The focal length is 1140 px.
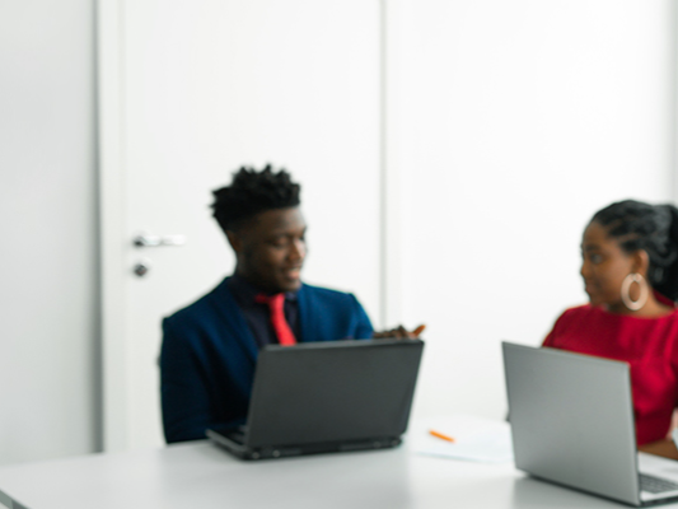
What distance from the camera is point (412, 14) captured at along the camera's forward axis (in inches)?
146

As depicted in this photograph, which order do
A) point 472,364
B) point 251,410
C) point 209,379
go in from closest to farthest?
point 251,410 < point 209,379 < point 472,364

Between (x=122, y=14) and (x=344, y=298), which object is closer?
(x=344, y=298)

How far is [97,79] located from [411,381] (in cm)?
152

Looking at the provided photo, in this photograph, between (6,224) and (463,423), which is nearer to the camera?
(463,423)

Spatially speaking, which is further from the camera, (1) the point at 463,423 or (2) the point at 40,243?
(2) the point at 40,243

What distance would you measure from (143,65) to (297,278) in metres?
1.04

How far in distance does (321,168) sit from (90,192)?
0.73 meters

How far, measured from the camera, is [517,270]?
399cm

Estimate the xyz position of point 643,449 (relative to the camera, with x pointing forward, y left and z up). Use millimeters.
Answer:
(2158, -581, -373)

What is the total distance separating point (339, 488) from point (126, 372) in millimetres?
1540

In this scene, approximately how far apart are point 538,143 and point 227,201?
5.83 feet

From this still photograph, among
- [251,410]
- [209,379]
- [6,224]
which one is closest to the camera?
[251,410]

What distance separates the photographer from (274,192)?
98.7 inches

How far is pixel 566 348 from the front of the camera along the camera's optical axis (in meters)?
2.52

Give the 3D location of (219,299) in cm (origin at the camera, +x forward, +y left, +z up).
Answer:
(245, 25, -10)

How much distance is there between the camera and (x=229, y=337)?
2.41 meters

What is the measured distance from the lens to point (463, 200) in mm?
3867

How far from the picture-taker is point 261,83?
3.41 meters

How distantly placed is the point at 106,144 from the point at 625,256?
1468 mm

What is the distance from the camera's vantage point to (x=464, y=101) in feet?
12.6

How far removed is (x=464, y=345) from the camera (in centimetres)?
388

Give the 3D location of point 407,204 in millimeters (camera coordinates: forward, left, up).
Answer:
(3730, -226, 164)
